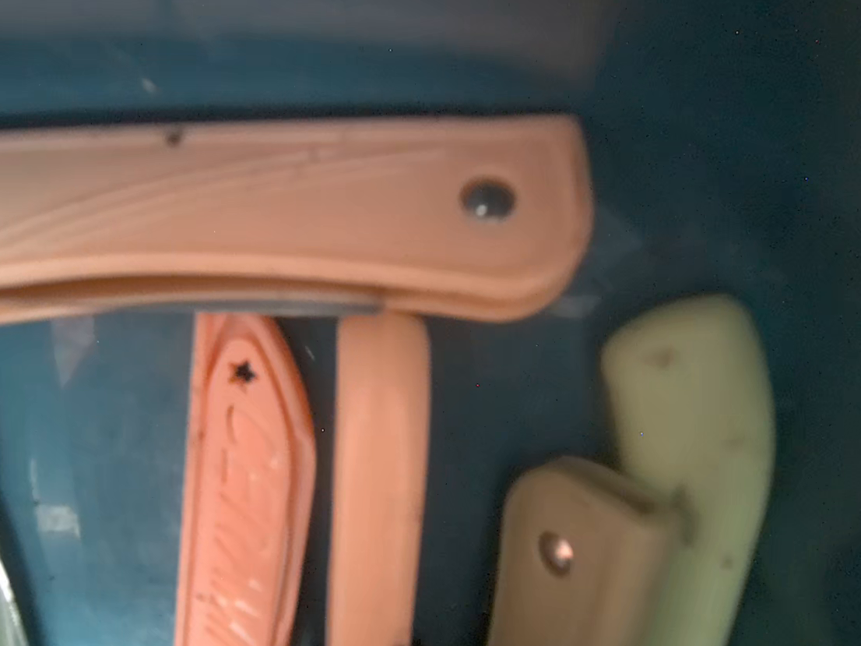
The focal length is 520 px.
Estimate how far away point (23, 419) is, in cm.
8.6
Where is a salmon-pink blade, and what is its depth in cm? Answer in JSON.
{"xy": [246, 532], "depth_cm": 8.2}
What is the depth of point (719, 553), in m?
0.070
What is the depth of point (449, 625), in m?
0.094
